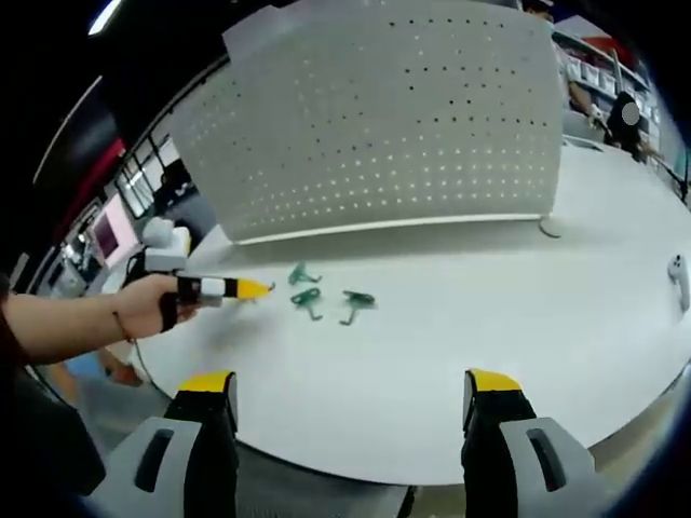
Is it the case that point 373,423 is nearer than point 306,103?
Yes

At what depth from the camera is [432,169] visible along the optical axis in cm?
31.2

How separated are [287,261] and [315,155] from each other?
197 millimetres

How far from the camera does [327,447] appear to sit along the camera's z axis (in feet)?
0.577

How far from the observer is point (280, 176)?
373 millimetres

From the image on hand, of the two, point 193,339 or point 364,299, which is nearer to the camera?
point 364,299

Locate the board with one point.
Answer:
(400, 119)

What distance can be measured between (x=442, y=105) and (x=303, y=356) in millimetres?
380

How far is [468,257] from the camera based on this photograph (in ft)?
0.988

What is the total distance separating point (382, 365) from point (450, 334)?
0.274 feet

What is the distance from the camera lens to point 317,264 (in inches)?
15.07

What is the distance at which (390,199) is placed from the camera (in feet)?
1.203

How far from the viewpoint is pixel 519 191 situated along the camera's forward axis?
11.34 inches

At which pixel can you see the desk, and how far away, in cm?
(486, 324), 22.3 cm

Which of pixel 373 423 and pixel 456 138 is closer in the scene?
pixel 373 423

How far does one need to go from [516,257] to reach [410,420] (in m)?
0.264

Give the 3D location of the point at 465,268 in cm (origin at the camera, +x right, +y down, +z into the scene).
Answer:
(16.1, 0.1, 28.9)

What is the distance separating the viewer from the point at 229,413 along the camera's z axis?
71mm

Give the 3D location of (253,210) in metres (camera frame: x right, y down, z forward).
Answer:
(-0.203, -0.120, 0.443)
